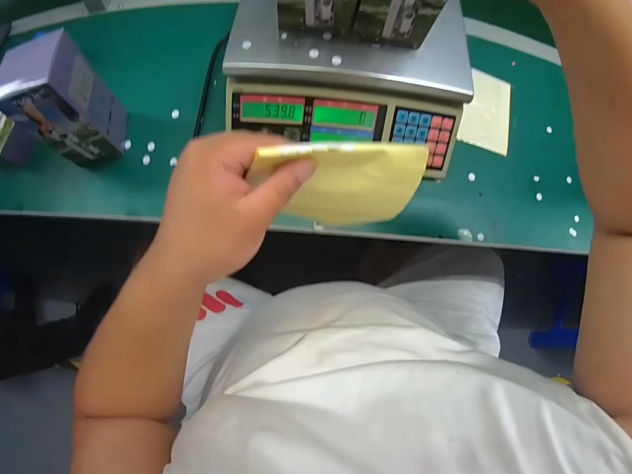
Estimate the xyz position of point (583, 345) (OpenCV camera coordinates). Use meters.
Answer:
(0.214, 0.087, 0.230)

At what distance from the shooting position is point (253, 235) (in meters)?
0.23

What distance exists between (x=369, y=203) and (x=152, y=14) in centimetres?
45.7

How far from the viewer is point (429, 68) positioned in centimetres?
36.9

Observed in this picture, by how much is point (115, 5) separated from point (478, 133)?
0.60 m

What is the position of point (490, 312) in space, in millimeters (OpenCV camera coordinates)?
(297, 128, 570)

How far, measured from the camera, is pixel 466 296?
1.841 feet

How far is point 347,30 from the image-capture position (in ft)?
1.13

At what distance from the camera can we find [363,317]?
1.226ft

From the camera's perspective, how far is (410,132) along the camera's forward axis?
399mm

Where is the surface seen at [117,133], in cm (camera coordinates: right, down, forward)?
(-24.5, -12.7, 39.2)

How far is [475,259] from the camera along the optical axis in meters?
0.61

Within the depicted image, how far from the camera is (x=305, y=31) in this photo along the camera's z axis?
0.35 m

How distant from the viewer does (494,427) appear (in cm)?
19.4
